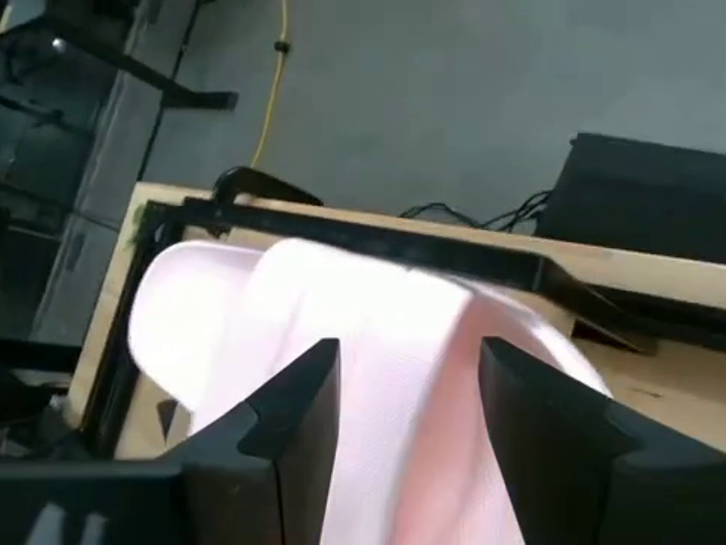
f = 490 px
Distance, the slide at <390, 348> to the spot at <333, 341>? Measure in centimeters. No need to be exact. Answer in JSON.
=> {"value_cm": 4}
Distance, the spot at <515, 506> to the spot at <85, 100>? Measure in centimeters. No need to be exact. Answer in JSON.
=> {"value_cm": 420}
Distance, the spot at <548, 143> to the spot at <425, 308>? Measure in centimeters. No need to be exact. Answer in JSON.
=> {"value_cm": 132}
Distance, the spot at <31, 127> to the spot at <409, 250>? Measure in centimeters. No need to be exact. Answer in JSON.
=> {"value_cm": 403}
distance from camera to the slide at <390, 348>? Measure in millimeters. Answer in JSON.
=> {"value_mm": 140}
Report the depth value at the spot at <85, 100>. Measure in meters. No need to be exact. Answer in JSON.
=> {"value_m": 3.54}
